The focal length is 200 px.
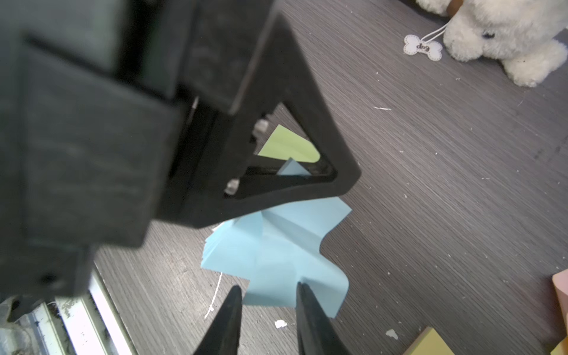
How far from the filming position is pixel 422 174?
23.4 cm

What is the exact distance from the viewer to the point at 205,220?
0.230ft

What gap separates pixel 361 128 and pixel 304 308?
230mm

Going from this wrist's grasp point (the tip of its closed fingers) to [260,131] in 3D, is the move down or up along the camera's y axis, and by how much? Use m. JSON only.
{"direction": "up", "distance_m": 0.064}

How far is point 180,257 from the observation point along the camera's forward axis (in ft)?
0.68

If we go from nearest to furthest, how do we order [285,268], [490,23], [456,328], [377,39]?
[285,268], [456,328], [490,23], [377,39]

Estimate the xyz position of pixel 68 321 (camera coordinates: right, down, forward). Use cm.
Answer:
(-19.6, 12.6, 19.0)

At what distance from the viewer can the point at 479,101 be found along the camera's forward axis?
26.6 centimetres

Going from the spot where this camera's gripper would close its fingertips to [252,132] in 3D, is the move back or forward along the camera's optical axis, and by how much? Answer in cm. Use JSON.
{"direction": "back", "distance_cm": 3.6}

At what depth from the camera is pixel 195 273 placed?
0.20 metres

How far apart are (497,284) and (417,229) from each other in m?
0.08

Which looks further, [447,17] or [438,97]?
[447,17]

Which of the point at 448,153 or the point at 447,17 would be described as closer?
the point at 448,153

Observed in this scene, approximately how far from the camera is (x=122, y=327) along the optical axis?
18.9cm

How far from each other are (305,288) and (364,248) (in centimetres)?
14.9

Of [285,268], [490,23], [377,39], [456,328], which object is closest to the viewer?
[285,268]

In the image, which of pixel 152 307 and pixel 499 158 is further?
pixel 499 158

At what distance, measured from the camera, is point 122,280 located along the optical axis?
20.2 cm

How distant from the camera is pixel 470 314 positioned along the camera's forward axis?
0.621 ft

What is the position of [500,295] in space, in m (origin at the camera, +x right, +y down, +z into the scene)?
(0.222, 0.105, 0.194)

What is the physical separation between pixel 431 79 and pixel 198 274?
0.38 m

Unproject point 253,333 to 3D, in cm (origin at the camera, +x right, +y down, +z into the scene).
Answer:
(-1.9, 13.5, 18.6)

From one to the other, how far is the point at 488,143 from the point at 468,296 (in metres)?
0.17

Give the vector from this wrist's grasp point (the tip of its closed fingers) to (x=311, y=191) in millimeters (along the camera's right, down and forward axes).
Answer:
(17, -45, -5)

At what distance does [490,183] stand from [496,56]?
0.16 meters

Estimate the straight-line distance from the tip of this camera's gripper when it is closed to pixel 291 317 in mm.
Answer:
121

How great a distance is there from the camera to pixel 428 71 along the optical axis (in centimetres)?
28.3
